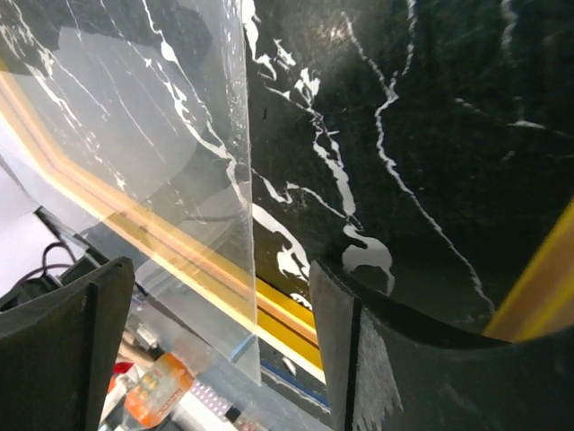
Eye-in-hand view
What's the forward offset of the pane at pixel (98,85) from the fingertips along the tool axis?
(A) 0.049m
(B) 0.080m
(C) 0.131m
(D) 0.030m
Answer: B
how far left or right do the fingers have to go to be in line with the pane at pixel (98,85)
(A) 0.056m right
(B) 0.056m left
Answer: B
